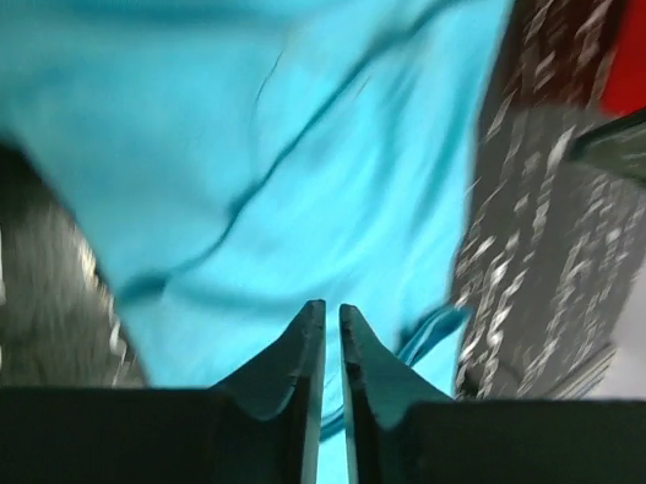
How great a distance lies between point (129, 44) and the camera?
0.496 feet

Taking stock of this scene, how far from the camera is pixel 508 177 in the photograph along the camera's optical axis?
338 millimetres

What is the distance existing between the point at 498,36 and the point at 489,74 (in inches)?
1.31

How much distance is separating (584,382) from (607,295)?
206mm

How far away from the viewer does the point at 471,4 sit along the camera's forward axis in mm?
227

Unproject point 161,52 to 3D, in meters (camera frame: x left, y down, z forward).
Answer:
(0.052, -0.062, 0.157)

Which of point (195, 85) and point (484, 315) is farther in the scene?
point (484, 315)

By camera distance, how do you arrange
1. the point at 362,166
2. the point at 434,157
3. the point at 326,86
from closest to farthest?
the point at 326,86 < the point at 362,166 < the point at 434,157

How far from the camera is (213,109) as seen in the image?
6.86 inches

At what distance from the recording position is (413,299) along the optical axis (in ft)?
1.00

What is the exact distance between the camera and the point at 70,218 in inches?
6.51

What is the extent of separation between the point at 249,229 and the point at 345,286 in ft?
0.25

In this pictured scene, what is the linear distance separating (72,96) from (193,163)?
1.73 inches

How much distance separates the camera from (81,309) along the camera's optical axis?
0.594ft

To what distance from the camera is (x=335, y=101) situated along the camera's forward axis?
0.679ft

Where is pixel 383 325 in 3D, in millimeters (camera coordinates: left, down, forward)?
(-37, 51, 293)

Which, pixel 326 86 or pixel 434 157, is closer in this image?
pixel 326 86

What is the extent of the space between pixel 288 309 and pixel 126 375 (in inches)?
3.08

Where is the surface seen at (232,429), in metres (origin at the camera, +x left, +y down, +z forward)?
(0.008, 0.016, 0.041)

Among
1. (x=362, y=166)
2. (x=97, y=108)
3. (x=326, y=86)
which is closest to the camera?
(x=97, y=108)

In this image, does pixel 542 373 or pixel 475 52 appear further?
pixel 542 373

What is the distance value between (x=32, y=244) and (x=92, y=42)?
0.07m

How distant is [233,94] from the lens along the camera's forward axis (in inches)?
6.98
